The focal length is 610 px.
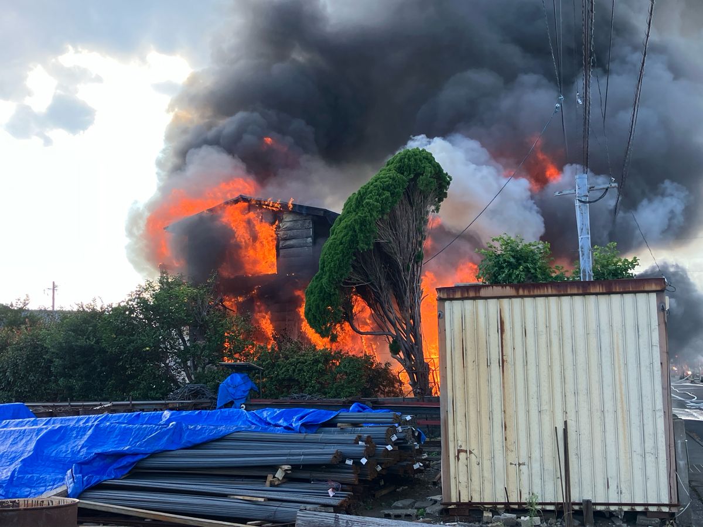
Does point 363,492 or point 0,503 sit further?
point 363,492

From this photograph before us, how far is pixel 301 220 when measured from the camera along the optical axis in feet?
77.3

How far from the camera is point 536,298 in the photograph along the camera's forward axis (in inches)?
328

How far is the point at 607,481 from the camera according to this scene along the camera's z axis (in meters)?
7.77

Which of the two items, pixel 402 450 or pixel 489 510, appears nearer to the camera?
pixel 489 510

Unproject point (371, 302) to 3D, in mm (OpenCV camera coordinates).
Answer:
(588, 1168, 18328)

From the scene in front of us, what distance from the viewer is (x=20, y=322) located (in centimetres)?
2619

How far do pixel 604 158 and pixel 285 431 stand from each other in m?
25.4

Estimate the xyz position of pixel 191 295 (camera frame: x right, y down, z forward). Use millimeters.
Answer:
(-5111, 1041, 19578)

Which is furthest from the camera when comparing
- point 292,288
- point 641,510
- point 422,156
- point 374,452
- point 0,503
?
point 292,288

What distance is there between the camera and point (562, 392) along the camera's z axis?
8.04 meters

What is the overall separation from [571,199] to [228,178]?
15536mm

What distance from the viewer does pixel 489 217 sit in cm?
2548

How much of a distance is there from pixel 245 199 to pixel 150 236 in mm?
5345

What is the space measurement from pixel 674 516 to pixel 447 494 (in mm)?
2798

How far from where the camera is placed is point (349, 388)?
16.6 meters

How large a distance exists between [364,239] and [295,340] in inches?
199

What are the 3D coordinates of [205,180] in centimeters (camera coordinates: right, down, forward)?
(-652, -374, 2741)

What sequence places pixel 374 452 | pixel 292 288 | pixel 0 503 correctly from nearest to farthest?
pixel 0 503 → pixel 374 452 → pixel 292 288

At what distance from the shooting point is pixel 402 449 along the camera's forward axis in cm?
1009

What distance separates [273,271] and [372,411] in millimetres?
13450

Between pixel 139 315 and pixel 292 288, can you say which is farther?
pixel 292 288

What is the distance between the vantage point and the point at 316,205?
29.8 m
